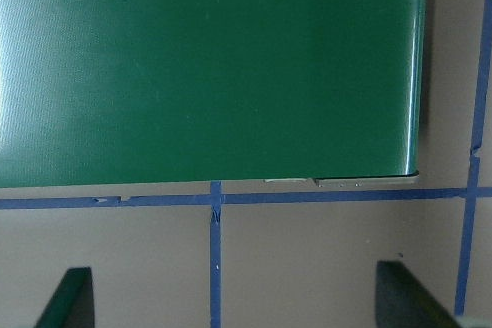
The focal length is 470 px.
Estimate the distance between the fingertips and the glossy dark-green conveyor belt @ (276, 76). About 20.0cm.
